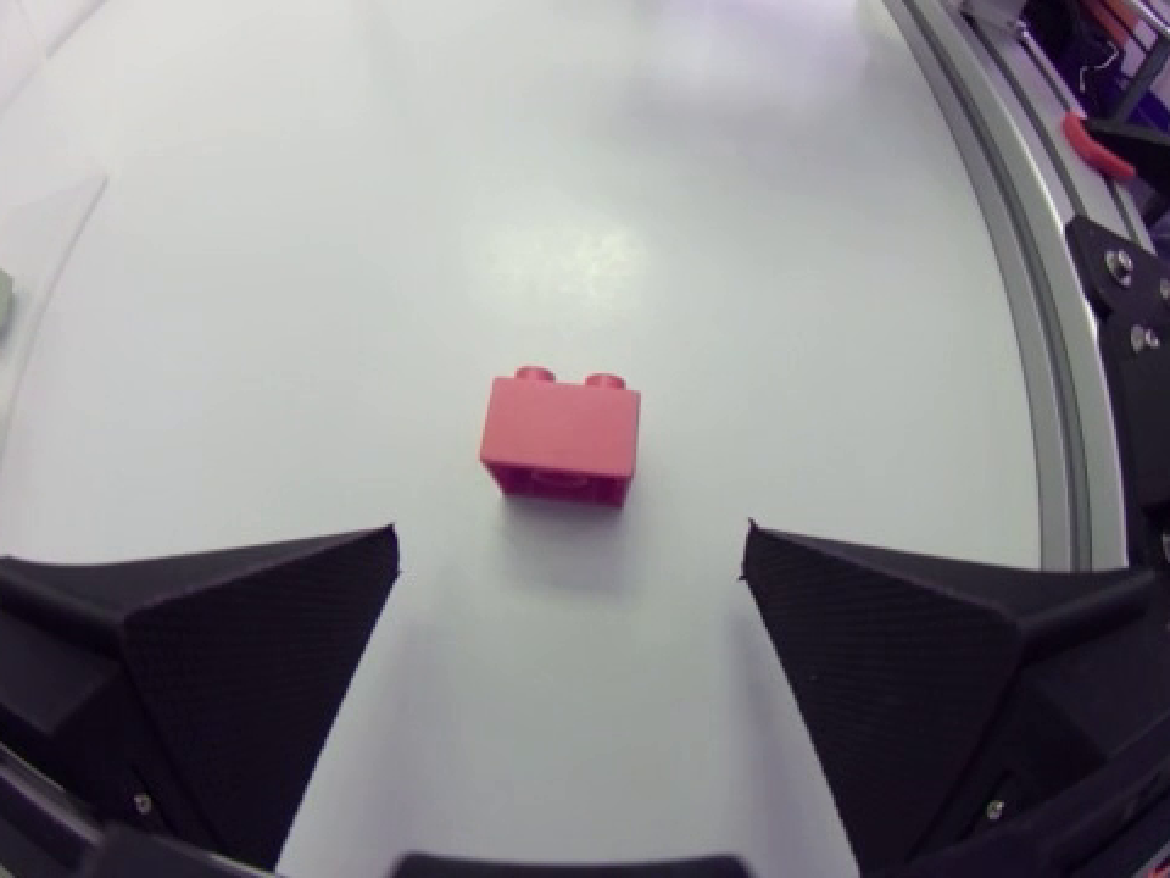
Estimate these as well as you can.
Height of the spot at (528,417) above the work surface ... 3.1 centimetres
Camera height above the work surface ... 13.9 centimetres
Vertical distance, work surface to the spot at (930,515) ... 0.0 centimetres
